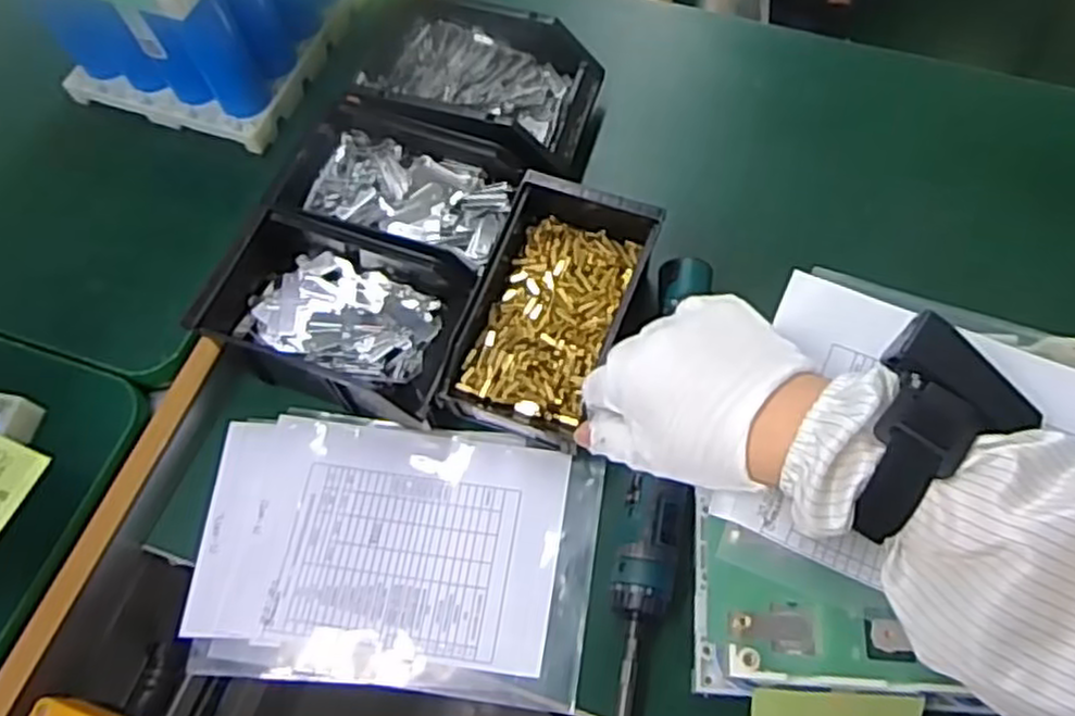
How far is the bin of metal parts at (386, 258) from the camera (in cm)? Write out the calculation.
Opposite edges: (209, 279), (444, 363)
Actual size ≈ 17.8 cm
Apparent size = √((444 − 209)² + (363 − 279)²) = 250 px
Focal length ≈ 800 px
Distance = focal length × actual size / apparent size = 800 × 17.8 / 250 = 57.0 cm
